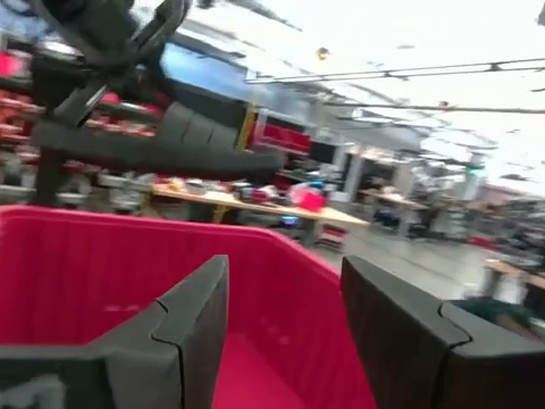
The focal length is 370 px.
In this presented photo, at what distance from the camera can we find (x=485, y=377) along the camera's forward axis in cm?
5.1

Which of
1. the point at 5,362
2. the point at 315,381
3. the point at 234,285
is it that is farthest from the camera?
the point at 234,285

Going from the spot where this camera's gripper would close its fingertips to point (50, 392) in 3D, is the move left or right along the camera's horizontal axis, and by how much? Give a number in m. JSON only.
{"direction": "left", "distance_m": 0.025}

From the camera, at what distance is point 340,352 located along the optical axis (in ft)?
1.550

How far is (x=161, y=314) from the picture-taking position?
66 mm

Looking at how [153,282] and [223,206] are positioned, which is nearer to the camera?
[153,282]

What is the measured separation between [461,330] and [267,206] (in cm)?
271.9

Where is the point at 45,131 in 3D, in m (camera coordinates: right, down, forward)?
(-0.235, -0.076, 0.363)

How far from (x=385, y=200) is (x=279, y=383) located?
6.038m

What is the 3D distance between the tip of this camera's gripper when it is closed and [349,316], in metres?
0.023

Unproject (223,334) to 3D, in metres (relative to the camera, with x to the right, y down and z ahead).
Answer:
(-0.012, 0.032, 0.090)

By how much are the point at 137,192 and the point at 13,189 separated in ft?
2.173

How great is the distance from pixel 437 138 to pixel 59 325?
21.211ft

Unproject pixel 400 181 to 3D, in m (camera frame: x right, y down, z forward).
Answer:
(2.109, -0.388, 6.232)

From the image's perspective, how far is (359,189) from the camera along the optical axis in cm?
623.6

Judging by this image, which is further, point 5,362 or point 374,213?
point 374,213

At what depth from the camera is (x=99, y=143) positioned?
36.7 cm

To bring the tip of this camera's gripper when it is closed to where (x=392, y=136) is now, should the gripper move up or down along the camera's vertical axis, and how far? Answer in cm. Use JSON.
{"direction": "up", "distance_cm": 113.4}

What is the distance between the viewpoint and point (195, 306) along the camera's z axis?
0.228 ft

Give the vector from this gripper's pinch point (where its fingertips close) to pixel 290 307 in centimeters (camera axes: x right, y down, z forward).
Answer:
(2.2, 13.9, 45.5)

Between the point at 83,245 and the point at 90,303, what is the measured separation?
0.304ft

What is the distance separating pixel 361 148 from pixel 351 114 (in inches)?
22.97

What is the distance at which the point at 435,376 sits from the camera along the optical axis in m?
0.062

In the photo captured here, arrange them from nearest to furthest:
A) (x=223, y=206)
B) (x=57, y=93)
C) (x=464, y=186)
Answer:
(x=57, y=93) → (x=223, y=206) → (x=464, y=186)

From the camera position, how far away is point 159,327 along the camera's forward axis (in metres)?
0.061

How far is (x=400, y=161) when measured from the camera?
20.350 ft

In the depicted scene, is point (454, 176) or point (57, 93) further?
point (454, 176)
